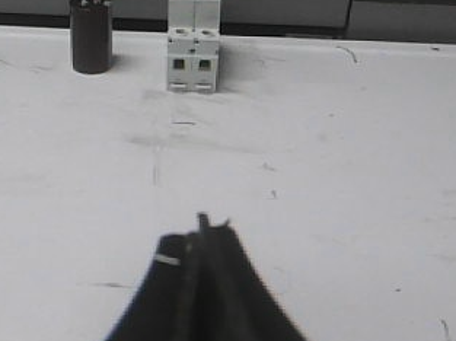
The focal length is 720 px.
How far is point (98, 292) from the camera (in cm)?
33.8
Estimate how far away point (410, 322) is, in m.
0.328
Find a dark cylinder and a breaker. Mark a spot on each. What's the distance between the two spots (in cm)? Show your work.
Dark cylinder: pixel (91, 10), depth ~ 49.7 cm
Breaker: pixel (194, 18), depth ~ 48.8 cm
Difference across the image ~ 7.2 cm
Depth difference = 49.7 - 48.8 = 0.9 cm
Distance = sqrt(difference across the image**2 + depth difference**2) = sqrt(7.2**2 + 0.9**2) = 7.3 cm
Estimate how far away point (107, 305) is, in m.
0.331
